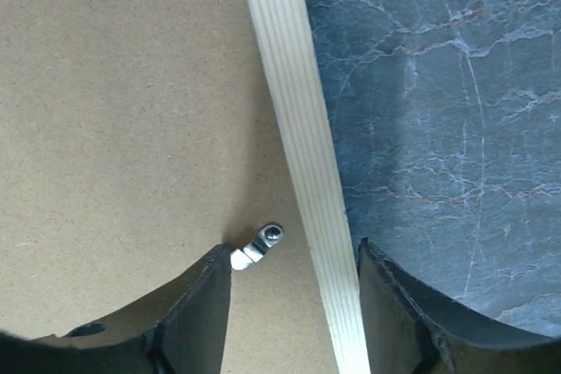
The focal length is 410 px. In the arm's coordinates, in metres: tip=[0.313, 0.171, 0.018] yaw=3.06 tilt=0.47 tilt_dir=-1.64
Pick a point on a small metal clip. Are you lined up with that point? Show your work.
Small metal clip: pixel (246, 255)
Going straight down, the gripper lands at: (295, 243)
Gap right in the picture ≈ -0.019 m
Gap up in the picture ≈ -0.006 m
Picture right, in the arm's axes = (cos(yaw), sin(yaw)) = (cos(3.06), sin(3.06)) = (-0.997, 0.082)
Picture up, in the arm's axes = (-sin(yaw), cos(yaw)) = (-0.082, -0.997)
Move = gap right × picture right + gap up × picture up = -0.019 × (-0.997, 0.082) + (-0.006) × (-0.082, -0.997) = (0.019, 0.004) m
New position = tip + move = (0.313, 0.171) + (0.019, 0.004) = (0.332, 0.175) m
Distance to move = √(0.019² + 0.004²) = 0.019 m
Lined up (within 0.02 m)? 0.019 < 0.02, so yes
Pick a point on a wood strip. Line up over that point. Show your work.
Wood strip: pixel (305, 144)
Going straight down, the gripper lands at: (295, 243)
Gap right in the picture ≈ 0.004 m
Gap up in the picture ≈ 0.038 m
Picture right, in the arm's axes = (cos(yaw), sin(yaw)) = (cos(3.06), sin(3.06)) = (-0.997, 0.082)
Picture up, in the arm's axes = (-sin(yaw), cos(yaw)) = (-0.082, -0.997)
Move = gap right × picture right + gap up × picture up = 0.004 × (-0.997, 0.082) + 0.038 × (-0.082, -0.997) = (-0.007, -0.038) m
New position = tip + move = (0.313, 0.171) + (-0.007, -0.038) = (0.306, 0.133) m
Distance to move = √((-0.007)² + (-0.038)²) = 0.039 m
Lined up before moving (within 0.02 m)? 0.039 ≥ 0.02, so no
